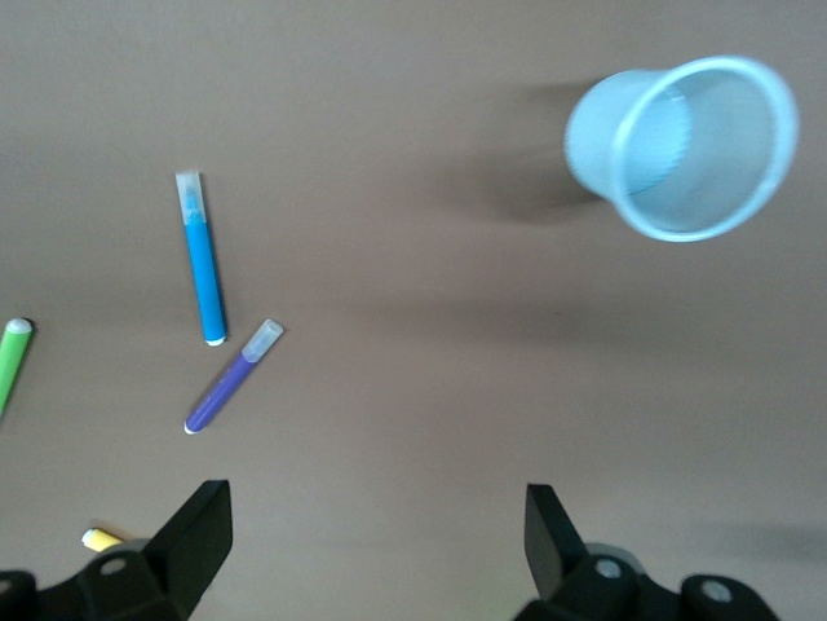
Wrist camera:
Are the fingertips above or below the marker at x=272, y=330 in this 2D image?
below
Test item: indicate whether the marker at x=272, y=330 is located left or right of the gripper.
left
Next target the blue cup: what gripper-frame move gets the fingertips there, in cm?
19.3 right, 15.1 up, 18.4 forward
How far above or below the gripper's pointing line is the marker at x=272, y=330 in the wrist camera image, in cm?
1.9 up
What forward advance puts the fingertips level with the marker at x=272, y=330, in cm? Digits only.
23.3
